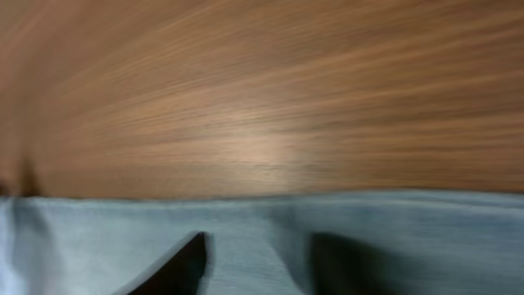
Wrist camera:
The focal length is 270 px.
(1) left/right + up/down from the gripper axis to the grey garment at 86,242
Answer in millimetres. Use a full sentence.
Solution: The in-plane displacement from the gripper axis to the grey garment at 86,242 amounts to 136 mm to the left and 83 mm down.
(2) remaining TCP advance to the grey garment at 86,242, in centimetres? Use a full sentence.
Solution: Depth-wise, along the approach, the grey garment at 86,242 lies in front of the fingers by 8.3 cm.
